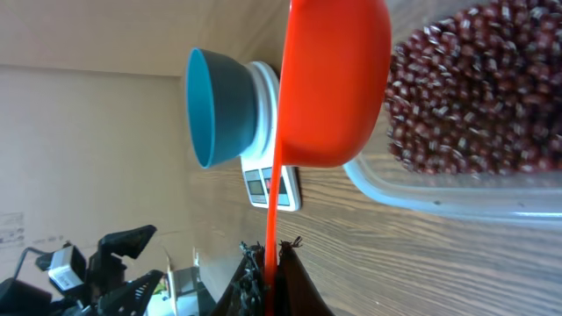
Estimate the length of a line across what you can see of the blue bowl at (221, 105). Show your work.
True size ≈ 13.8 cm
Edges: (214, 53), (228, 160)
Apparent size = √((228 - 214)² + (160 - 53)²) = 108 px
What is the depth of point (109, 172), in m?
1.02
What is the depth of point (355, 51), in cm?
9.0
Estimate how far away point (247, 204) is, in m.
0.56
